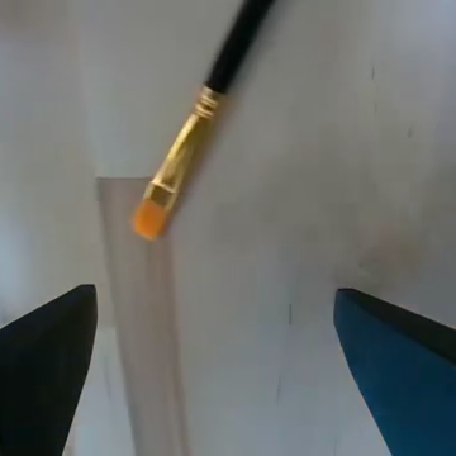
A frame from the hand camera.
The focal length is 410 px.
If the black handle were pushed straight toward the gold ferrule, which way would it move from the camera's view, right or left?
Answer:
Left.
Suppose a caption reads 'the gold ferrule appears on the right side of the black handle'. Is the caption in error?
Answer:
Yes.
